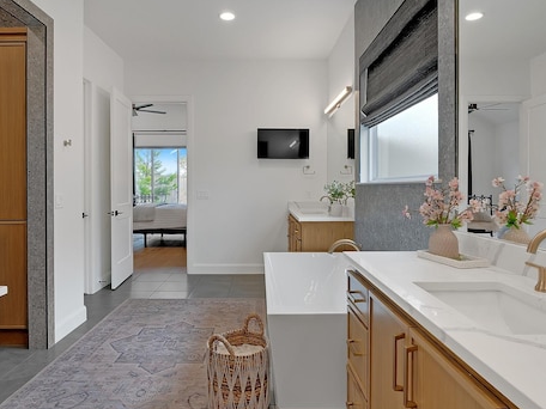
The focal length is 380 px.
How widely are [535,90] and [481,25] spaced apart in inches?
17.0

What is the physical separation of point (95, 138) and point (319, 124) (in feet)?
9.06

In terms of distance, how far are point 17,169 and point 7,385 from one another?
1.47 meters

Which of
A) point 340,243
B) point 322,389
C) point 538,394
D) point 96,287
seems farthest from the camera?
point 96,287

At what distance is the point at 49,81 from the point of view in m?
2.74

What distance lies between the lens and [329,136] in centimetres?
495

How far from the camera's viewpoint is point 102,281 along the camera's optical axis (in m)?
4.46

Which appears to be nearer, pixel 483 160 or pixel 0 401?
pixel 483 160

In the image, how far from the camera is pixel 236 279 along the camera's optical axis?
16.0ft

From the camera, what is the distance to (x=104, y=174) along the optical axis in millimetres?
4507

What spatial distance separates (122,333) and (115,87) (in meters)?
2.87

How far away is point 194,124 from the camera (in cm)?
503

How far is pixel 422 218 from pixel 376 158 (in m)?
1.11

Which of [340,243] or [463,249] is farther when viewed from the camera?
[340,243]

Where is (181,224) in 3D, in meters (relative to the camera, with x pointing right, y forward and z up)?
(-1.86, 7.72, -0.39)

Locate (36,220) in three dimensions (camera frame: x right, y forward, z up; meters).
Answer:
(-1.72, 2.75, -0.12)

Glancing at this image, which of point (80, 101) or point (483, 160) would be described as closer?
point (483, 160)

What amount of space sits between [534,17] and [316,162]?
12.8ft

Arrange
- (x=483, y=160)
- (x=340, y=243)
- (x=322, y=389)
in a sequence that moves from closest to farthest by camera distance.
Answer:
(x=483, y=160) < (x=322, y=389) < (x=340, y=243)

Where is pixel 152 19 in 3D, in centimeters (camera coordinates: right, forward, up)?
(-120, 376, 185)

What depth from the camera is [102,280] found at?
176 inches

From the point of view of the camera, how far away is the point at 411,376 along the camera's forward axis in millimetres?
974

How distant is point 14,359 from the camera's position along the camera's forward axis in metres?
2.62
